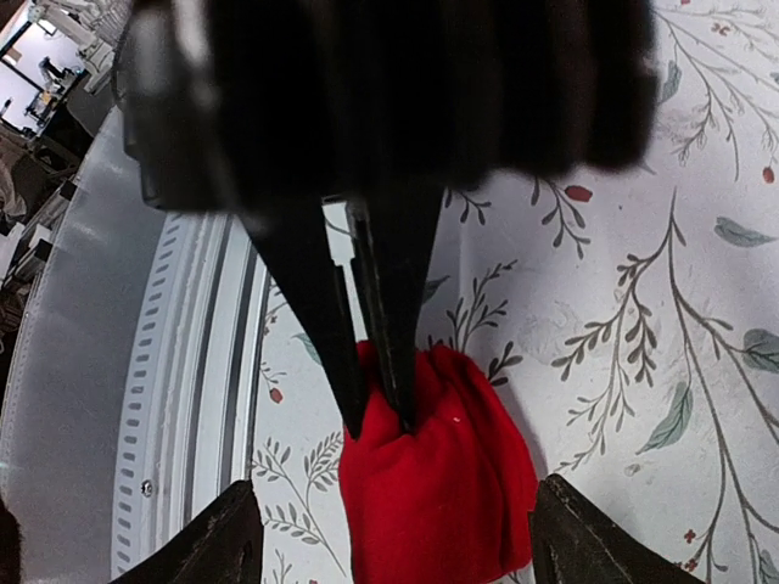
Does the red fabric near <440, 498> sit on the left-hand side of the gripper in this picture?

no

